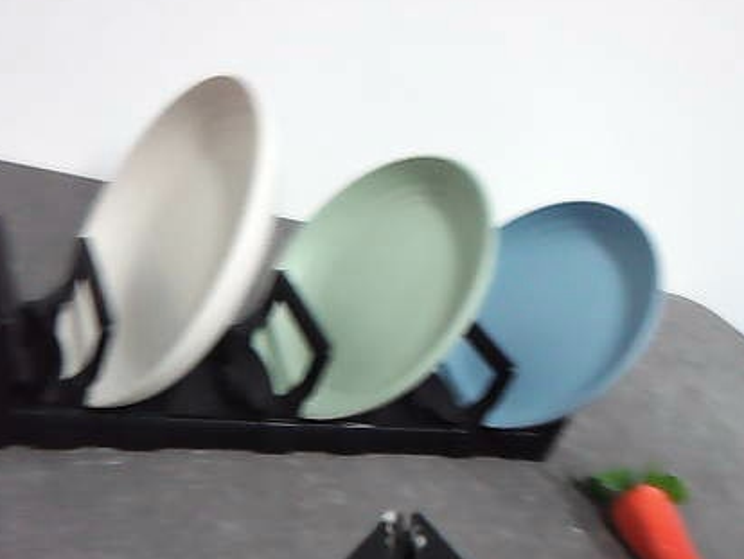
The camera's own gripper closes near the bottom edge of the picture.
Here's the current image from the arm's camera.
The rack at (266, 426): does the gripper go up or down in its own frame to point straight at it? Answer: down
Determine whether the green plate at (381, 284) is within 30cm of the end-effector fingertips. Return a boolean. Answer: false
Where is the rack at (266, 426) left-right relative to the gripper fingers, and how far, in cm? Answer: 8.5cm to the left
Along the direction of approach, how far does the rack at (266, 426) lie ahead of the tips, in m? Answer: approx. 0.348m
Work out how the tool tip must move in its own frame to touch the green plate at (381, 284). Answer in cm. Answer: 1.5cm to the left, then 6.5cm down, then 43.4cm forward
